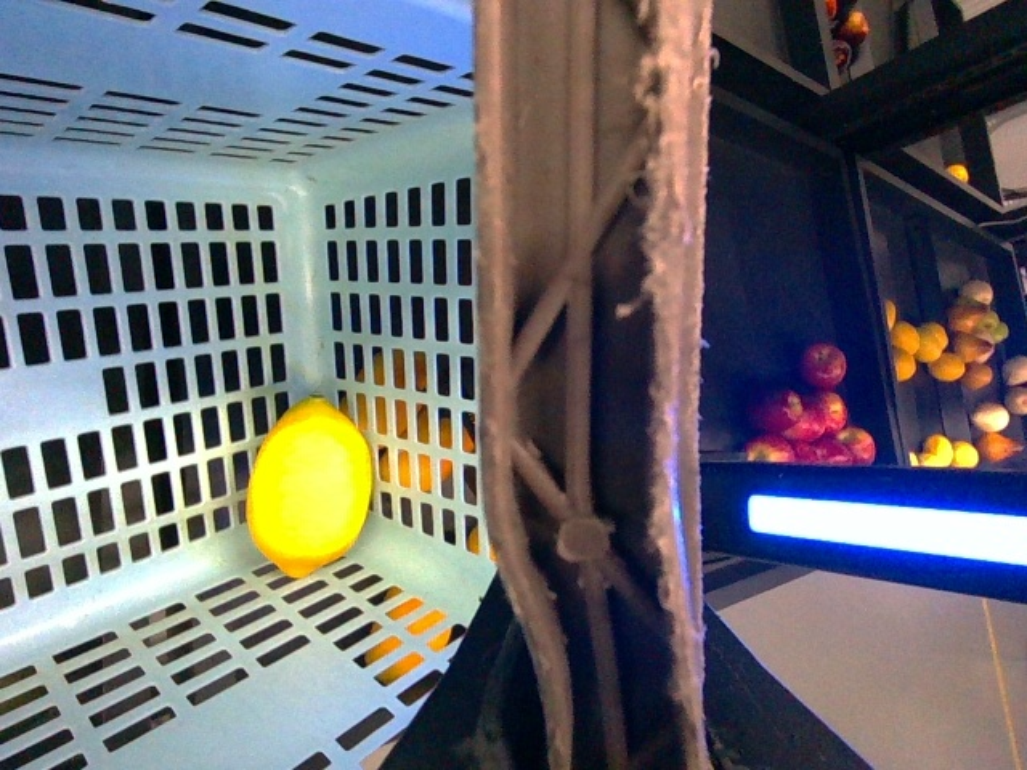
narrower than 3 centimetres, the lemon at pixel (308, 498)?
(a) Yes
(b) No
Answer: b
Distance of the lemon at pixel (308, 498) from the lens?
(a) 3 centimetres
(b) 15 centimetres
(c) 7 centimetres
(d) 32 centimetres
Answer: d
